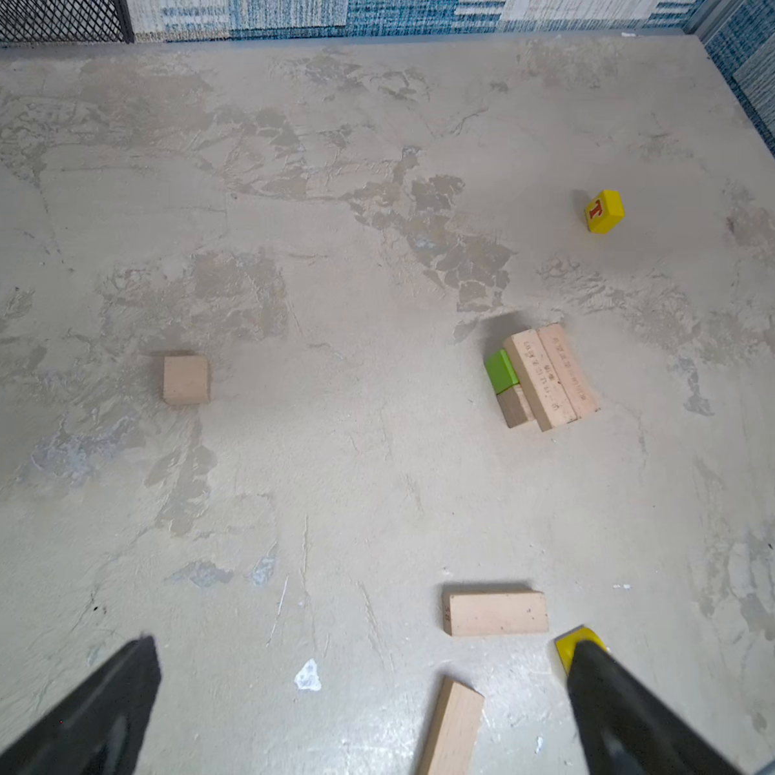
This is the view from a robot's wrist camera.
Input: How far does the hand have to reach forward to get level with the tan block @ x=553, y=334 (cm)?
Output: 27.0 centimeters.
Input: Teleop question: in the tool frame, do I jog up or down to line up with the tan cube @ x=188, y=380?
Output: Down.
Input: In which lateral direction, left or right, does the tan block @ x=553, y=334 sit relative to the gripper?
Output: Right.
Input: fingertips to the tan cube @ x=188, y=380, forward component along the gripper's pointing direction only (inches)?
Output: 8.5 inches.
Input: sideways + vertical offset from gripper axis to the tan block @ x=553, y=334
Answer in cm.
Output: Right: 16.1 centimeters, down: 4.6 centimeters.
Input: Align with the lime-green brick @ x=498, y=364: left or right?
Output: Right.
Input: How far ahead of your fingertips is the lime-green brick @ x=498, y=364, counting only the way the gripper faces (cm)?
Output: 27.0 centimeters.
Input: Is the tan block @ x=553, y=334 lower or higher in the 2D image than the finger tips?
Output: Higher.
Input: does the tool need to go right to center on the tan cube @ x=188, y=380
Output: No.
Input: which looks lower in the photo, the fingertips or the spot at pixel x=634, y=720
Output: The spot at pixel x=634, y=720.
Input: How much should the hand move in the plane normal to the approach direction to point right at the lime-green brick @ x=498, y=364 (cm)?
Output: Right: 11.8 centimeters, down: 7.1 centimeters.
